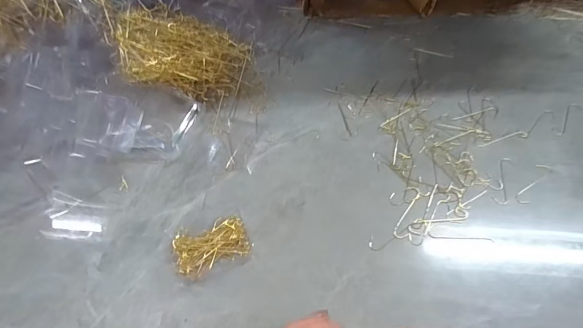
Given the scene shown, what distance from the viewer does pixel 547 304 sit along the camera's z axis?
12.89 inches

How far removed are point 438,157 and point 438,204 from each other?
0.064 m

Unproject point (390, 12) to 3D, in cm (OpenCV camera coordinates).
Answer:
(16.1, -24.4, 61.1)

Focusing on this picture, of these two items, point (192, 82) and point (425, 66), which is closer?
point (192, 82)

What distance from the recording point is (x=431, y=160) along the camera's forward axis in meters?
0.428

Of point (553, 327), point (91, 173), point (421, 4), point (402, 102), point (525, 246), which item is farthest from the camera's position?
point (421, 4)

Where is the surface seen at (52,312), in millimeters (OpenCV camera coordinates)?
(-218, 136, 344)

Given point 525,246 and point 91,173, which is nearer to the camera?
point 525,246

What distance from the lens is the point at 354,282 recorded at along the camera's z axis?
35.1 cm

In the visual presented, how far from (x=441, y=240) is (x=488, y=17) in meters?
0.412

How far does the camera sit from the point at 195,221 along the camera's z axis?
393 mm

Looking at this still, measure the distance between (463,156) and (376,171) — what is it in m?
0.102

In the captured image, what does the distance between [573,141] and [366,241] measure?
28.3cm

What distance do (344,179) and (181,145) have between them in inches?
7.89

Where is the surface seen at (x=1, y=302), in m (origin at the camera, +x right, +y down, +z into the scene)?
(-0.272, 0.130, 0.354)

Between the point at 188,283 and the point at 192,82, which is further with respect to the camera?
the point at 192,82

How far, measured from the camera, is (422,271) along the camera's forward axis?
1.162 ft

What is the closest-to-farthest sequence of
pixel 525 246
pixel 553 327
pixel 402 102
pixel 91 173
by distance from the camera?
pixel 553 327 → pixel 525 246 → pixel 91 173 → pixel 402 102

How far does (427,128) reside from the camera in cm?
45.9

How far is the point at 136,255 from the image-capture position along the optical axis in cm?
37.7

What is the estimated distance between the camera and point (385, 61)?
1.772ft

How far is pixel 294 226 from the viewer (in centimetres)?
38.6

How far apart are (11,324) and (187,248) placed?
0.166 m
